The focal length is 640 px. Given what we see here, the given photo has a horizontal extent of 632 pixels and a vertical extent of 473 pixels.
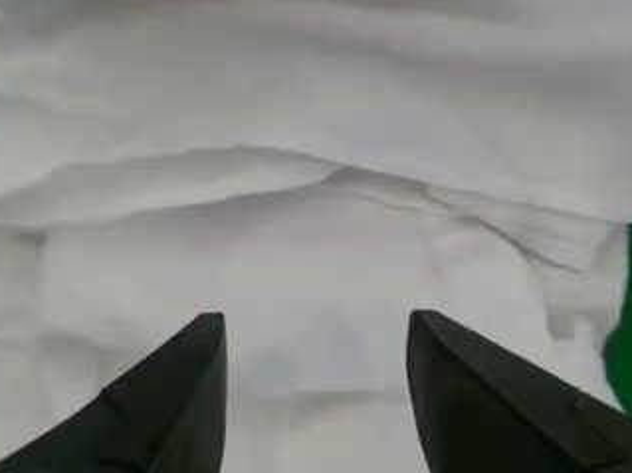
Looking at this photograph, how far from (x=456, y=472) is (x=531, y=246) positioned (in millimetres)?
176

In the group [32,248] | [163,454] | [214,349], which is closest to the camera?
[163,454]

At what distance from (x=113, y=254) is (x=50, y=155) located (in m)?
0.041

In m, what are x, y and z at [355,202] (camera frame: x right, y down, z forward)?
(0.014, -0.012, 0.241)

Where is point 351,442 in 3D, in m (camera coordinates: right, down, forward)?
(0.012, 0.074, 0.232)

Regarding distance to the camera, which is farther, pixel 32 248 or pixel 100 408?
pixel 32 248

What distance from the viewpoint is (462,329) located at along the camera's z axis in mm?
99

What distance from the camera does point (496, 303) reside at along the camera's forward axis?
24.1 cm

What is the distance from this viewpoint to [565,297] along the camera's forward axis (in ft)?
0.836

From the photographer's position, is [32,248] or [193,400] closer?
[193,400]

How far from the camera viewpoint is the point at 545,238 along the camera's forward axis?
0.249m

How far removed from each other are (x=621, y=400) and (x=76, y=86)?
305mm

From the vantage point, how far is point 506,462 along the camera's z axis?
0.074 meters

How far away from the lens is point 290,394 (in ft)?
0.751

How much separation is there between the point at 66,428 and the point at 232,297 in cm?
16.3

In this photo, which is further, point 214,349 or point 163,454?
point 214,349

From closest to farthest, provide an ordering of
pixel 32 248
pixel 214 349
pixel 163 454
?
pixel 163 454 → pixel 214 349 → pixel 32 248

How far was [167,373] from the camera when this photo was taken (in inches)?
3.11

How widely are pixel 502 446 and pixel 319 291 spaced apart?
0.158m

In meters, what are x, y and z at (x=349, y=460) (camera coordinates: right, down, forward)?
(0.012, 0.080, 0.231)

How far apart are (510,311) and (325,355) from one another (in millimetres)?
69

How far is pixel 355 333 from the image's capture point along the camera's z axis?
231mm

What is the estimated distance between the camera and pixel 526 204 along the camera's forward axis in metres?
0.246
